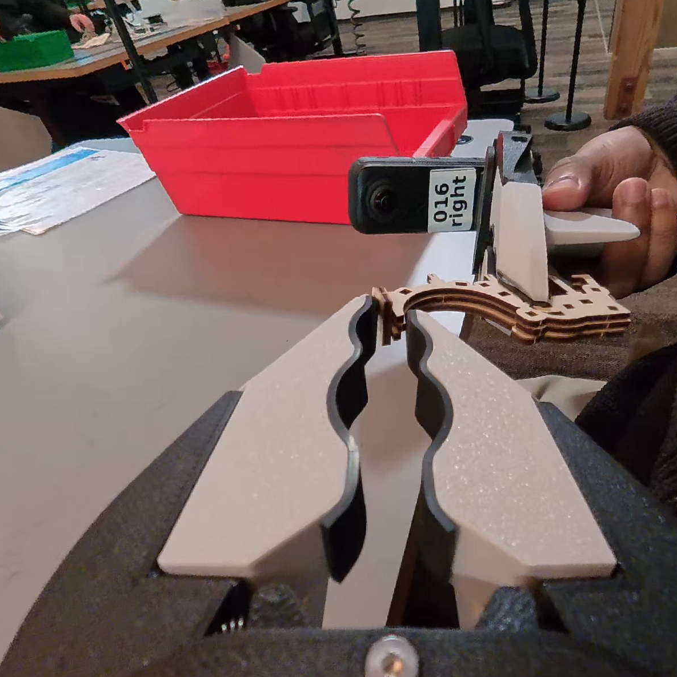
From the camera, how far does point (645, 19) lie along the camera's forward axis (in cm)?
207.7

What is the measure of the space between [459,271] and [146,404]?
9.53 inches

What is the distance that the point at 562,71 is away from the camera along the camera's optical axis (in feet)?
10.626

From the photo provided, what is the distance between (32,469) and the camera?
29.5 centimetres

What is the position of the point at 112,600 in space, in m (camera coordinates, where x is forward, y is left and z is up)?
(0.064, 0.029, -0.034)

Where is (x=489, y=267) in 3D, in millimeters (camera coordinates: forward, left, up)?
(217, -76, 35)

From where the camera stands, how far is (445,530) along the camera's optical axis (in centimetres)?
6.8

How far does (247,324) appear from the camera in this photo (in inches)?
14.36

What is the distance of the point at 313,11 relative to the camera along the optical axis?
3.403 meters

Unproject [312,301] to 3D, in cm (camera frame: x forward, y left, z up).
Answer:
(36.8, 1.5, 2.8)

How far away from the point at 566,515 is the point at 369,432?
193mm

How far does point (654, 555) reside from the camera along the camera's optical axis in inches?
2.31

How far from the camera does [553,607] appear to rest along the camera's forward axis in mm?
56

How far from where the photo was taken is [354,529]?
70mm

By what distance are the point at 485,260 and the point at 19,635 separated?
217mm
